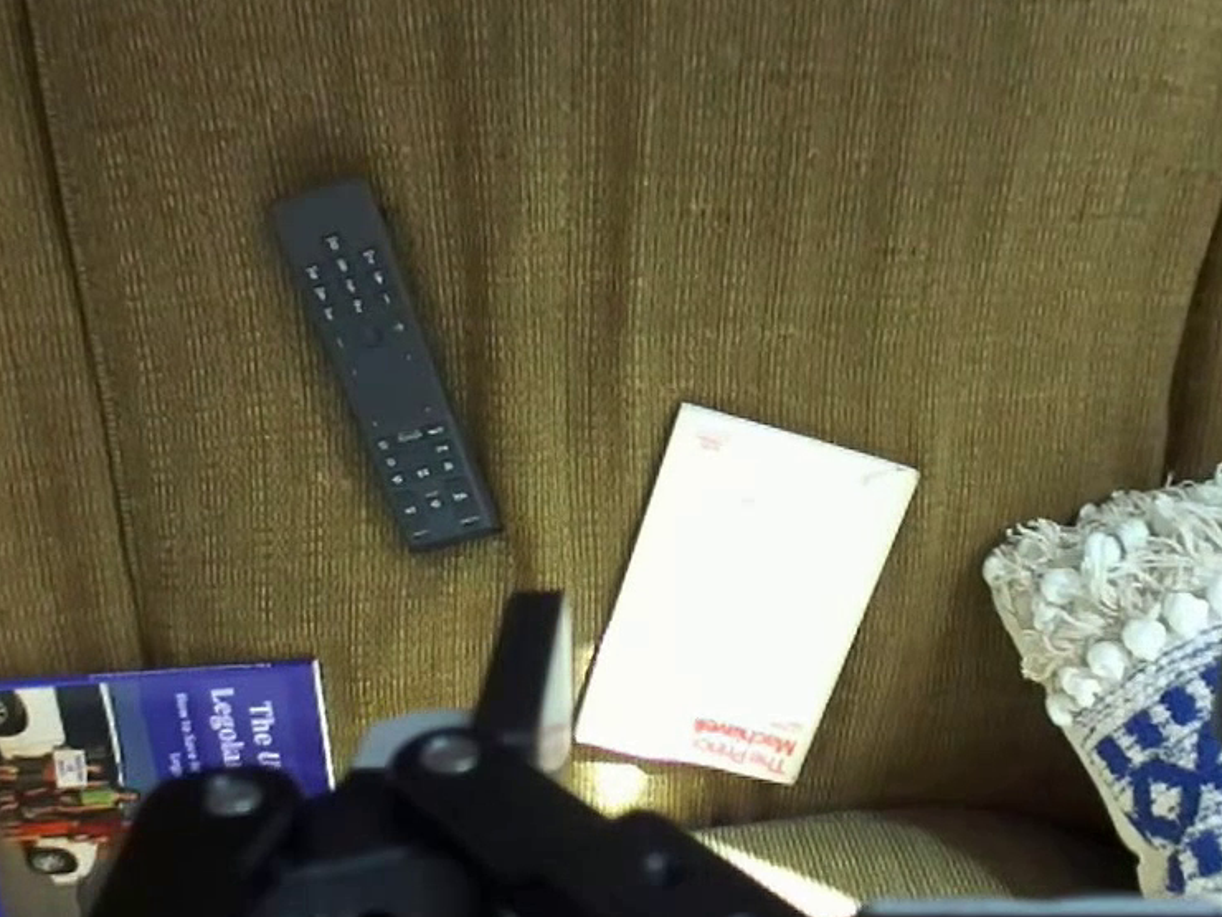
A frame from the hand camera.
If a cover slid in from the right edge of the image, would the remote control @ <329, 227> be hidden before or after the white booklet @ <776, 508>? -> after
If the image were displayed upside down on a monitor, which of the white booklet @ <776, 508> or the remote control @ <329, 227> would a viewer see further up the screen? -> the white booklet
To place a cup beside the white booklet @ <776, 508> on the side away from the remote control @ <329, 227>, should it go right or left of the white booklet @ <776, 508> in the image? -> right
